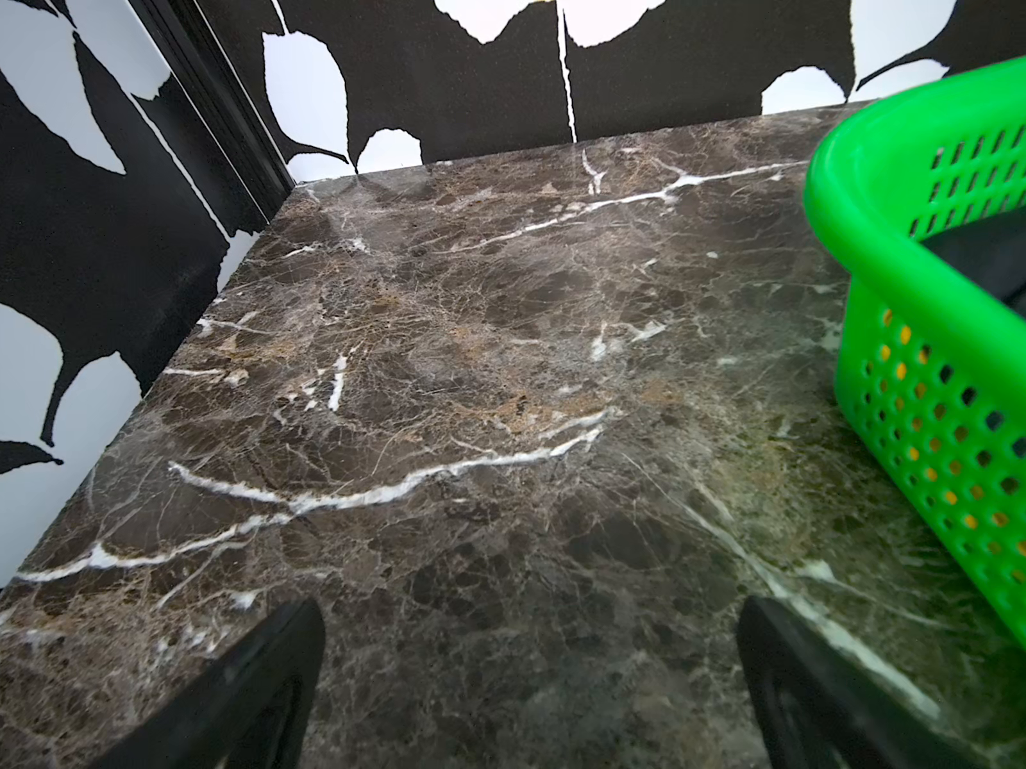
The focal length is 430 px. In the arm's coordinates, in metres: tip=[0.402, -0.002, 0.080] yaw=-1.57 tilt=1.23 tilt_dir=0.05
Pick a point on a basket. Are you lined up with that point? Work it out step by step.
Basket: pixel (1014, 446)
Going straight down, the gripper lands at: (559, 681)
Offset right in the image ≈ 0.128 m
Offset up in the image ≈ 0.035 m
Image right, in the arm's axes = (cos(yaw), sin(yaw)) = (cos(-1.57), sin(-1.57)) = (0.001, -1.000)
Image up, in the arm's axes = (-sin(yaw), cos(yaw)) = (1.000, 0.001)
Move = offset right × image right + offset up × image up = 0.128 × (0.001, -1.000) + 0.035 × (1.000, 0.001) = (0.035, -0.128) m
Target = tip + move = (0.402, -0.002) + (0.035, -0.128) = (0.437, -0.130) m
Distance to move = √(0.035² + (-0.128)²) = 0.133 m
Lined up (within 0.02 m)? 0.133 ≥ 0.02, so no
